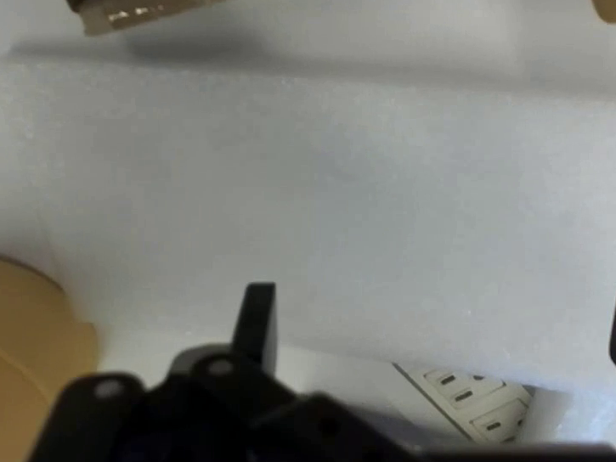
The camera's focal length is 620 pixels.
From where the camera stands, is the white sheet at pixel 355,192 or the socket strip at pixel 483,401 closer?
white sheet
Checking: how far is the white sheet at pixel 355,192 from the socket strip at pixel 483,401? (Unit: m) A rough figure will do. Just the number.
0.13
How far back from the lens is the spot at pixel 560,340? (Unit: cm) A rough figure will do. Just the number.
26
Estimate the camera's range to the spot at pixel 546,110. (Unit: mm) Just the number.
218
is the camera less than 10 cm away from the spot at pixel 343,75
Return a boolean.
False
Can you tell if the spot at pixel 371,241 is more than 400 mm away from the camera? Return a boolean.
False
